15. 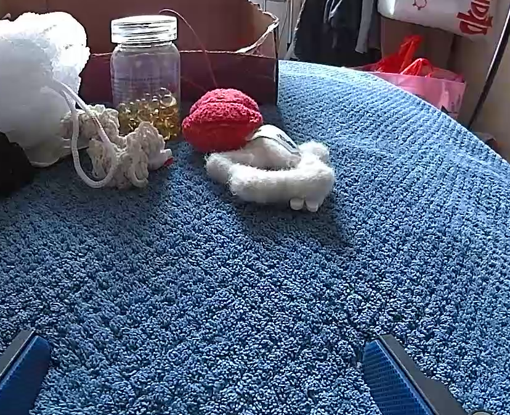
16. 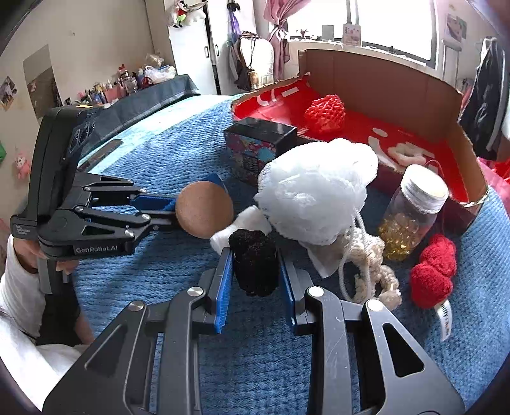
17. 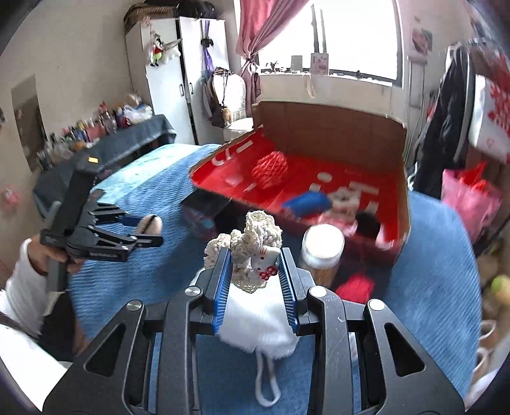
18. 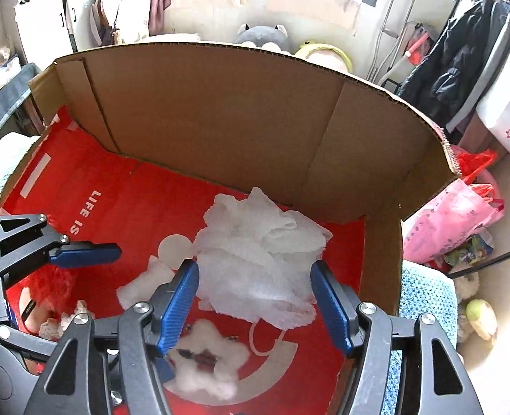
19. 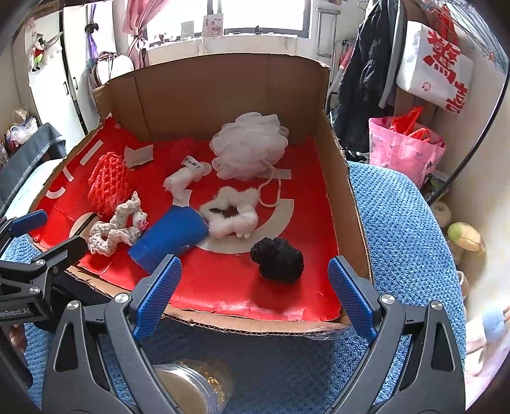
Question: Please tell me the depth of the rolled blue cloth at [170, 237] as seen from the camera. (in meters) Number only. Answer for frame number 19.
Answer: 0.166

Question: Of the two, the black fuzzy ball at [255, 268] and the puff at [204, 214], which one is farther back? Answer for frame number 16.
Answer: puff

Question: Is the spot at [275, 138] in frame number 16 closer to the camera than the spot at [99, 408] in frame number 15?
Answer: no

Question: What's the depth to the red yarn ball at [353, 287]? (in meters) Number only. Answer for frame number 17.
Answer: 0.178

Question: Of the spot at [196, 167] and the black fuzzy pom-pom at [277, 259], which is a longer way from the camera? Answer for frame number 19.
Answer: spot at [196, 167]

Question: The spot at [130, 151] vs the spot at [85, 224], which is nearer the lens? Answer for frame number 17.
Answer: spot at [85, 224]

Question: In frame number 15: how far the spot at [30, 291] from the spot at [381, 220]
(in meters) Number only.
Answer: 0.151

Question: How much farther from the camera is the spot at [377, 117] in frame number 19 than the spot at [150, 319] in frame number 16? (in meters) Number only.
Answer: 0.636

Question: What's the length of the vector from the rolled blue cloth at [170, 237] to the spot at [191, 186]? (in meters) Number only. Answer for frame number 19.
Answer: 0.087

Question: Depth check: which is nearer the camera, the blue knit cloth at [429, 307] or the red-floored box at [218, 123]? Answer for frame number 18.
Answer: red-floored box

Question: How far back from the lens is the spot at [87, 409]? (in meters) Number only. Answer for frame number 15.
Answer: 0.080

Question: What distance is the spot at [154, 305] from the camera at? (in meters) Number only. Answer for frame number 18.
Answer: 0.076

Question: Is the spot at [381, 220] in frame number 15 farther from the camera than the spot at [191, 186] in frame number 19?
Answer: no

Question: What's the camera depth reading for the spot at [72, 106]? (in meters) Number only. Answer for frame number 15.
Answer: 0.180

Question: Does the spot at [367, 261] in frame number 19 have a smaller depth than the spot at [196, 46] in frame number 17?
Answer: yes

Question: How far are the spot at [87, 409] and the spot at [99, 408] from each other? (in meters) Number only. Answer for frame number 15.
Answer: 0.003

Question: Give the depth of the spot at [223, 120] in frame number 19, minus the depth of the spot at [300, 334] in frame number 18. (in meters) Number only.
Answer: 0.124

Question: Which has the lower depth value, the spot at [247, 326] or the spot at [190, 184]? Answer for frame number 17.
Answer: spot at [247, 326]

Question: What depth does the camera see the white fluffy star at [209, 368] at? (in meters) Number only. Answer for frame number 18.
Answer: 0.125

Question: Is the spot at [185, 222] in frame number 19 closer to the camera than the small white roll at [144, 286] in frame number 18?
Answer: no

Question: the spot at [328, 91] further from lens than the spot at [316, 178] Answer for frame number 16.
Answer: yes

